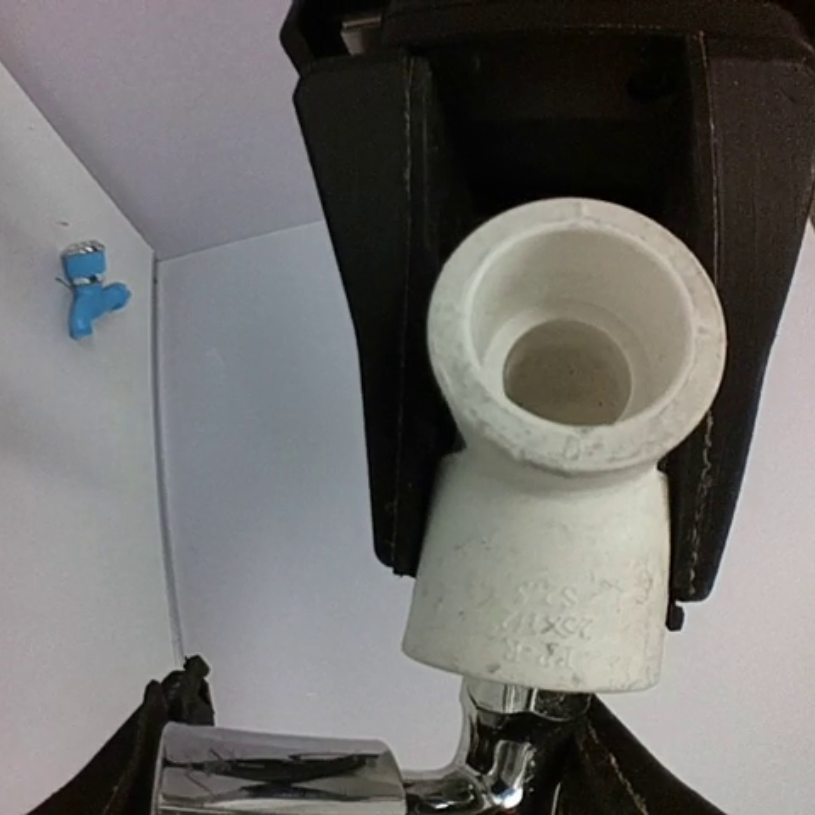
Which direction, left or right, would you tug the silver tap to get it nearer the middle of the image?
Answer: right
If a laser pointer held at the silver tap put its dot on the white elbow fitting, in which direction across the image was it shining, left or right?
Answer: right
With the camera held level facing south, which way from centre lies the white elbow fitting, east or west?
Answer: west
